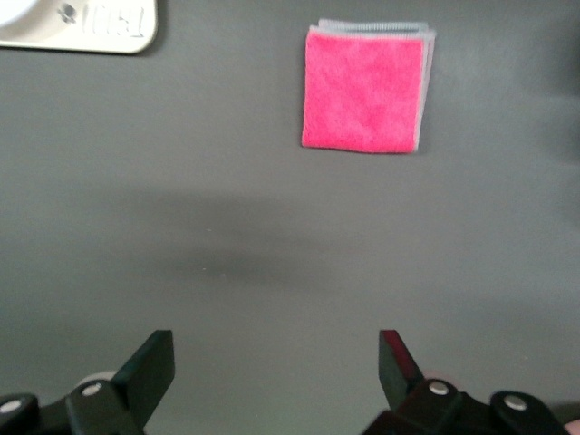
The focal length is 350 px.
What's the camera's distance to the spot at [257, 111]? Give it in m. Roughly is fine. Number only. 0.39
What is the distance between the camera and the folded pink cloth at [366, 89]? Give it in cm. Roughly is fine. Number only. 36
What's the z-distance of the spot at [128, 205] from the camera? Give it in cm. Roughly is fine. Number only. 44
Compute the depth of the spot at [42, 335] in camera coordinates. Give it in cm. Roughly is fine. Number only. 51
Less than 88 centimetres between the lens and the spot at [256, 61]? Yes
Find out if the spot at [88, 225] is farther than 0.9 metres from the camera No
